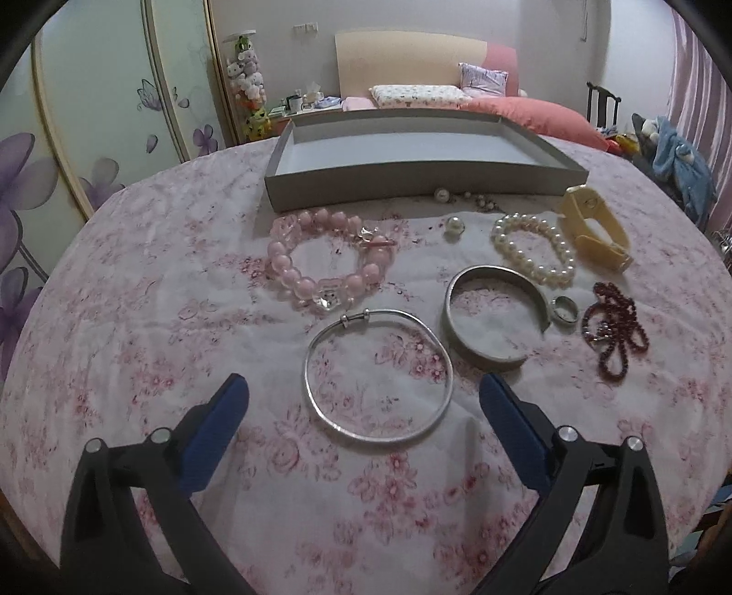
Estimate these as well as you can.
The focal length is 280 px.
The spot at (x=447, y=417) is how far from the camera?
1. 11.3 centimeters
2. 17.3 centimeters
1
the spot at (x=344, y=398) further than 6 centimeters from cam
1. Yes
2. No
1
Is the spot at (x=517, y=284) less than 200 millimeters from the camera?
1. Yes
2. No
1
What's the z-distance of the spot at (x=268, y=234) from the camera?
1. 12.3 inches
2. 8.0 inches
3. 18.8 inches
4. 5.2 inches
2
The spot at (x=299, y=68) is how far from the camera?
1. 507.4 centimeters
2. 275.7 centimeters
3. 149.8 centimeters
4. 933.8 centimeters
3
